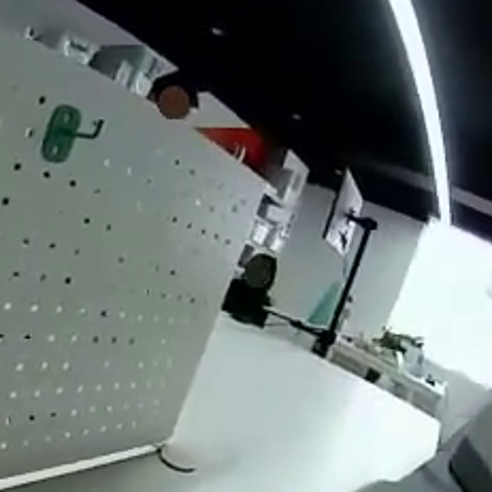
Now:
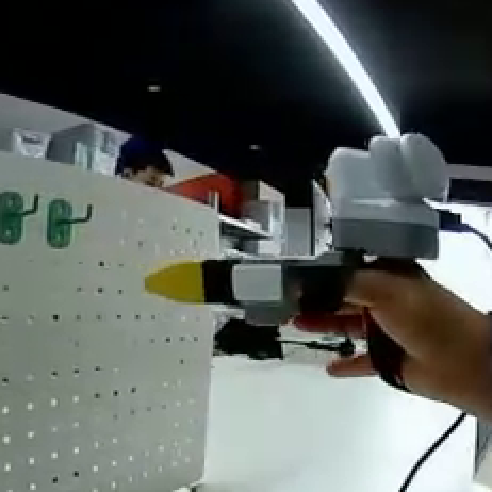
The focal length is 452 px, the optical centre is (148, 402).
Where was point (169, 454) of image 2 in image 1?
[147, 411]
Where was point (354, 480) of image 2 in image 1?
[314, 479]
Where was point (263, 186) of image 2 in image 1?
[290, 155]
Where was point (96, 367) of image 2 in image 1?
[103, 310]
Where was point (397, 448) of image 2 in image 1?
[359, 456]
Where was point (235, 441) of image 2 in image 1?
[206, 405]
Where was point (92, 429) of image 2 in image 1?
[82, 372]
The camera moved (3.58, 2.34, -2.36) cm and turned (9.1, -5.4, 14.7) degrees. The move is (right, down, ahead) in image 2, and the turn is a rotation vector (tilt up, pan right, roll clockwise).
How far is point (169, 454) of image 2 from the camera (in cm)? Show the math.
In image 1: (147, 411)
Lens distortion: small
Without the rotation = (147, 411) rotated by (-9.1, 5.4, -14.7) degrees = (201, 478)
Parallax in x = 201 − 169 = 32 px
Pixels from centre = 201 − 148 = 53 px
Depth = (focal length × move right − pixels from centre × move ahead) / parallax = (452 × 3.58 − 53 × (-2.36)) / 32 = (1618.16 − (-125.08)) / 32 = 1743.24 / 32 = 54.5 cm
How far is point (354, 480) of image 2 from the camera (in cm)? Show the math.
In image 1: (314, 479)
Lens distortion: too large to triangulate
Depth ≈ 63.9 cm
